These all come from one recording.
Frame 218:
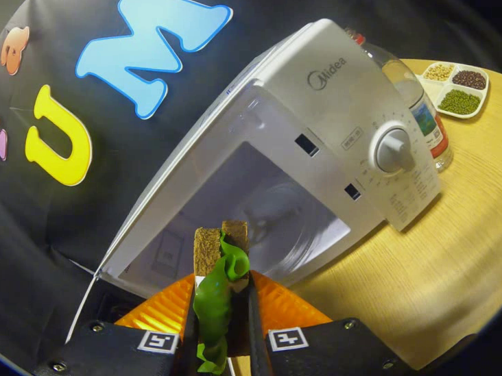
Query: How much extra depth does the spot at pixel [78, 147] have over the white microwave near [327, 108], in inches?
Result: about 14.6 inches
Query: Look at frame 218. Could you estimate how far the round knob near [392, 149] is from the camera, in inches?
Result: about 5.5 inches
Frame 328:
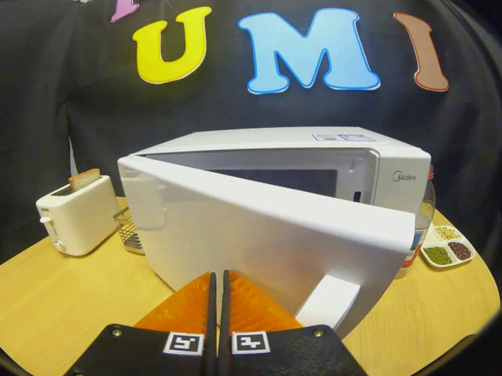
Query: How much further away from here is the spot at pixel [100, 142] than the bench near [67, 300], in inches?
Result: about 19.0 inches
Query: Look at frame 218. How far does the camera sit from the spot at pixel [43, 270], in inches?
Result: about 22.6 inches
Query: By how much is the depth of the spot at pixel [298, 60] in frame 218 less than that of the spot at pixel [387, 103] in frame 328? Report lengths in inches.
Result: 14.2 inches
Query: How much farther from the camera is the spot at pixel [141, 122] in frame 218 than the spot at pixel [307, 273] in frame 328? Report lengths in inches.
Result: 14.1 inches
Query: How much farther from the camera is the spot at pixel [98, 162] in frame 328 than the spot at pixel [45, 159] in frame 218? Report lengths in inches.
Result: 10.9 inches
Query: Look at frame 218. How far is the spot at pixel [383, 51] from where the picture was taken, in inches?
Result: about 14.3 inches
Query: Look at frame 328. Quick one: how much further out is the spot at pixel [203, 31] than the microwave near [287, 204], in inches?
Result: about 15.4 inches
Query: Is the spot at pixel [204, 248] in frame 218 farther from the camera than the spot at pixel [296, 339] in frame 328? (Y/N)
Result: Y
